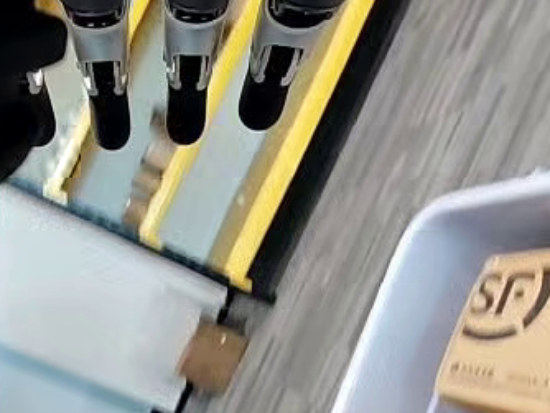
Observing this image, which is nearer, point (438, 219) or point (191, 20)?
point (191, 20)

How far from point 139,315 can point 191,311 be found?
17.5 centimetres

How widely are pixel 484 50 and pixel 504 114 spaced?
0.750 ft

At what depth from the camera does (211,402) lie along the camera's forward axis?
1.668 m

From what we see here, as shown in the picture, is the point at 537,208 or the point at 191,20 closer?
the point at 191,20

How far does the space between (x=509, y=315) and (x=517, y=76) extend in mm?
887

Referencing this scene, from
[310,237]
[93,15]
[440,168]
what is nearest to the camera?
[93,15]

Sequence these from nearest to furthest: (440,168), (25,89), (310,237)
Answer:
(25,89) → (440,168) → (310,237)

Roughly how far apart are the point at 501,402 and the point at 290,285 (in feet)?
3.870

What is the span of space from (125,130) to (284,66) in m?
0.063

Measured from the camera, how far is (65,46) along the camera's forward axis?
0.063 metres

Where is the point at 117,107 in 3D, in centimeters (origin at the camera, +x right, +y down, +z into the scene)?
(-5.2, -3.3, 16.8)

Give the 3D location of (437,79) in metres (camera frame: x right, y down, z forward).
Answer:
(0.389, -0.312, 1.426)

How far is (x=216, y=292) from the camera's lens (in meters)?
1.684

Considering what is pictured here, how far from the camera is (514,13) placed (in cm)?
128.7

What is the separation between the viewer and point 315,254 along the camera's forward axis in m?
1.532

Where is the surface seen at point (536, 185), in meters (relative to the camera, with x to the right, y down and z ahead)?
(0.181, -0.014, 0.422)

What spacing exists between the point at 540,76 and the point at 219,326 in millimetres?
1028

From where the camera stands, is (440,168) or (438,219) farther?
(440,168)

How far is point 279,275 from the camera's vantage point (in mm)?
1663

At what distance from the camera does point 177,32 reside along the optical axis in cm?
14.4

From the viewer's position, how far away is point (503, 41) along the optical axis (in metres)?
1.276

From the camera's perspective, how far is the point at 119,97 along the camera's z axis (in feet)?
0.540
